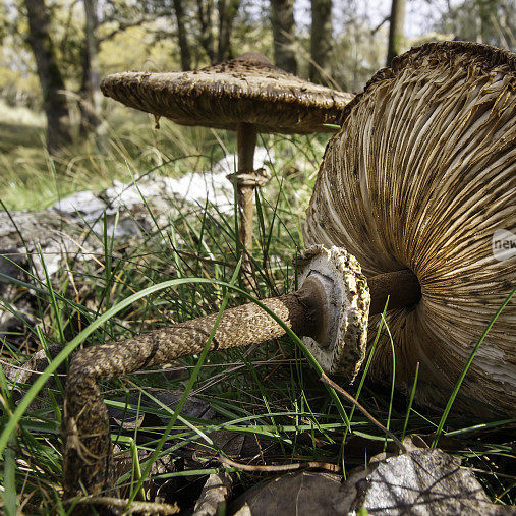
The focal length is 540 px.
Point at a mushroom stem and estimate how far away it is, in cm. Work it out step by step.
Position in the image: (187, 343)
Opposite edges: (62, 425), (407, 270)
Span in the image = sqrt((407 - 62)**2 + (425 - 270)**2) = 378 px
Physical span ~ 16.0 cm
Distance from the camera = focal length * physical span / span in the image = 540 * 16.0 / 378 = 22.9 cm
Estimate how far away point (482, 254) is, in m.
0.250
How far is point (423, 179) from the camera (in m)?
0.269
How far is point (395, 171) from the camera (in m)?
0.283
